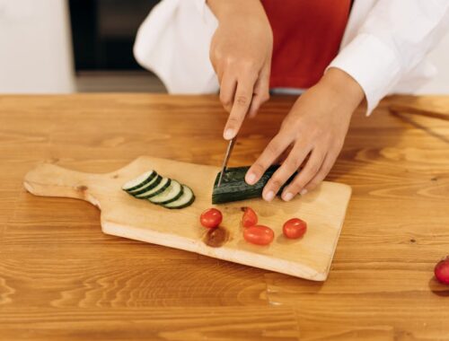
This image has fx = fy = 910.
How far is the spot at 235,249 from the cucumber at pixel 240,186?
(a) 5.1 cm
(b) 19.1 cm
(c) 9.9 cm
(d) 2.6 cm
(c)
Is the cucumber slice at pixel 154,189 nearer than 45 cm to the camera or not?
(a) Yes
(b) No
(b)
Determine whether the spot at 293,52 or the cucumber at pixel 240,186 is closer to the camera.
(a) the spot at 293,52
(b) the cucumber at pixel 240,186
(b)
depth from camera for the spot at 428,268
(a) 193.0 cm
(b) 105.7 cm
(b)
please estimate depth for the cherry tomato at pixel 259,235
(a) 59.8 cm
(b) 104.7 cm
(b)
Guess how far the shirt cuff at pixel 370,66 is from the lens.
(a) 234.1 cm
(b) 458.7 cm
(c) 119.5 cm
(c)
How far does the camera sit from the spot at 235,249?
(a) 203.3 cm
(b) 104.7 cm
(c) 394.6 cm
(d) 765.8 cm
(b)
